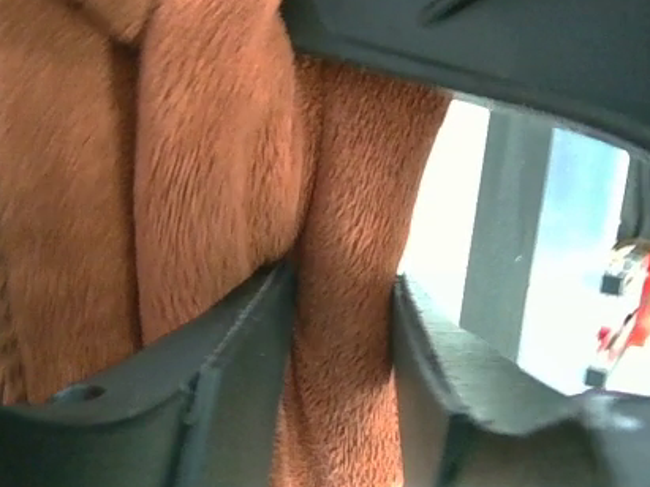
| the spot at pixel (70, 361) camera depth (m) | 0.11 |
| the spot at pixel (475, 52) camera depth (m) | 0.10 |
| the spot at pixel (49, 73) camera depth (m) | 0.10 |
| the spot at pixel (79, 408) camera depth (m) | 0.07 |
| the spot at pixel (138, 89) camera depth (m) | 0.11 |
